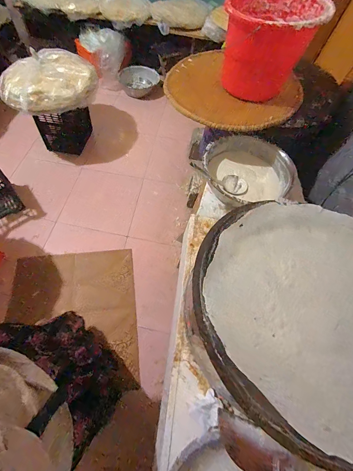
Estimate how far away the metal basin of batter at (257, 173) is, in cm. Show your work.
Edge pixels: (203, 167), (295, 167)
Actual span ≈ 41.6 cm
Span in pixels = 295 − 203 = 92 px
Focal length ≈ 230 px
Depth = focal length × actual span / span in pixels = 230 × 41.6 / 92 = 104.0 cm
